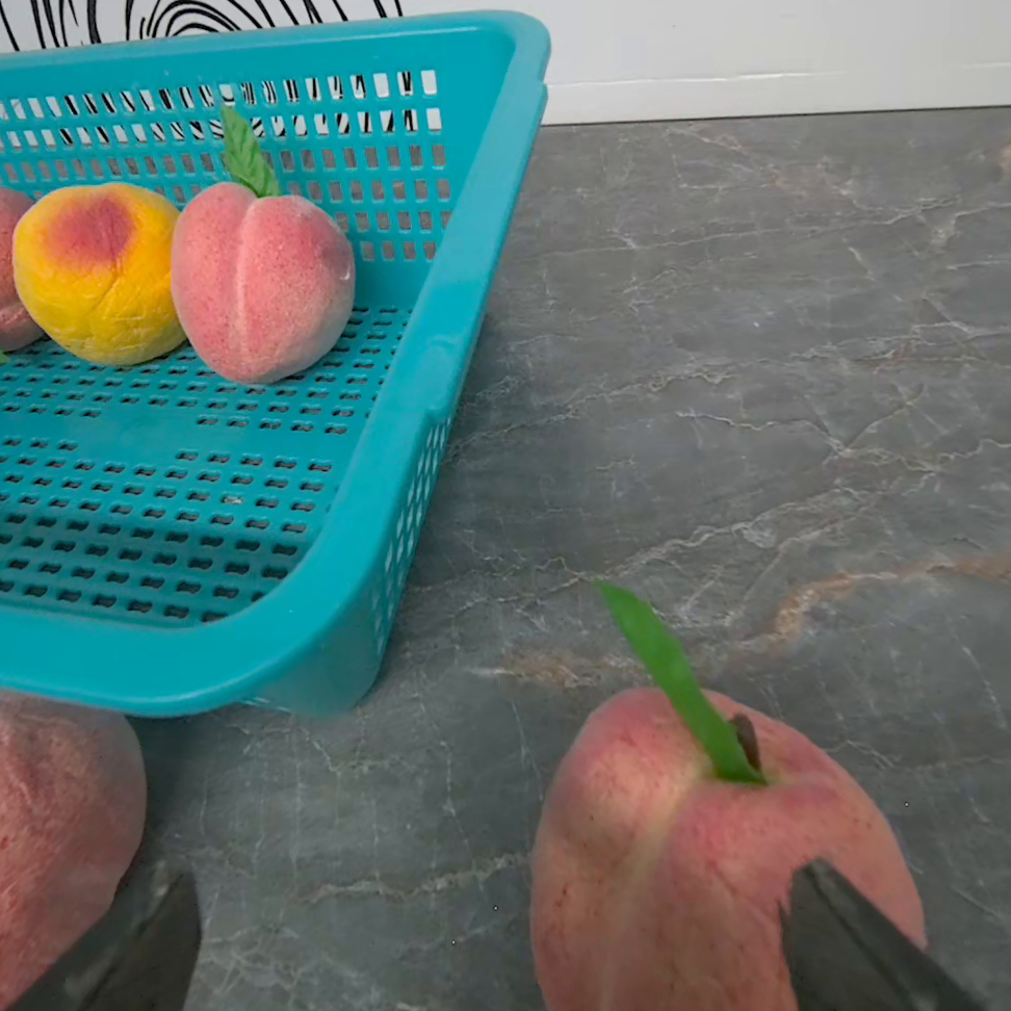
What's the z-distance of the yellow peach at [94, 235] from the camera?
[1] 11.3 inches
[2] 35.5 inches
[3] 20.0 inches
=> 1
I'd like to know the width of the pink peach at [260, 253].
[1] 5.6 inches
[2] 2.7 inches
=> 2
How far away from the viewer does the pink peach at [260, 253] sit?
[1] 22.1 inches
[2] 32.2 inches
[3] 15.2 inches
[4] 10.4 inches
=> 4
